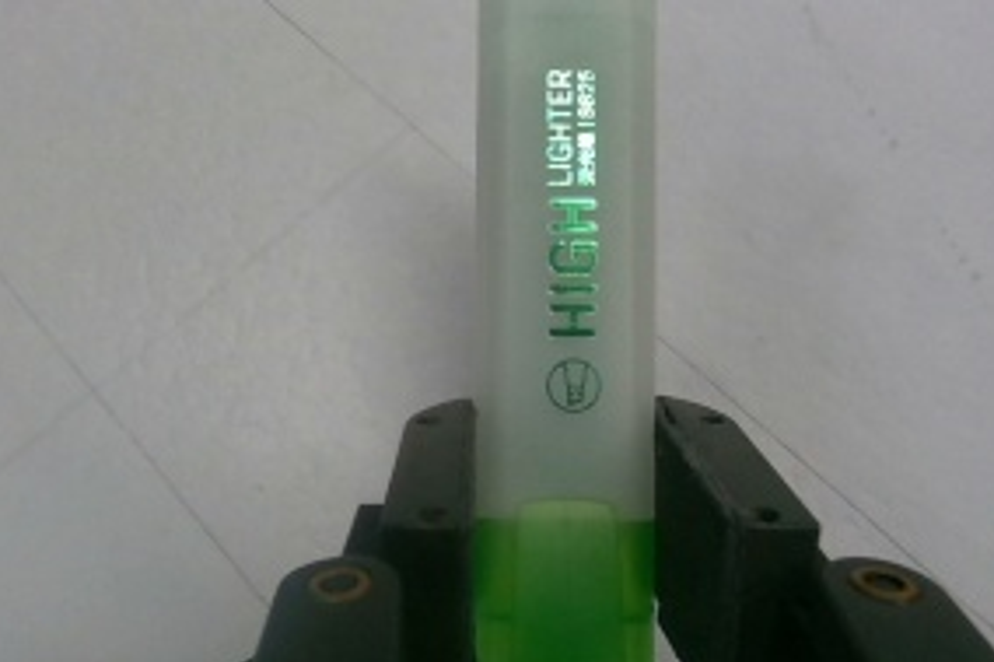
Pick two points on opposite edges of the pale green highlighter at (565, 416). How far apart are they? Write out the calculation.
Real size: about 1.9 cm
Edges: (481, 416), (649, 416)
Size in the image = 649 - 481 = 168 px
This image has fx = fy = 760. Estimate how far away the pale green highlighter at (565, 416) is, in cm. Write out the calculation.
Distance from the camera = focal length * real size / size in the image = 760 * 1.9 / 168 = 8.6 cm
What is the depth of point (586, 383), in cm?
8.3
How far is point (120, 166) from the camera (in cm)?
18.0
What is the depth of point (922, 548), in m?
0.145
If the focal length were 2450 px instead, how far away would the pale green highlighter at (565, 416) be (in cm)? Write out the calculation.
Distance from the camera = focal length * real size / size in the image = 2450 * 1.9 / 168 = 27.7 cm
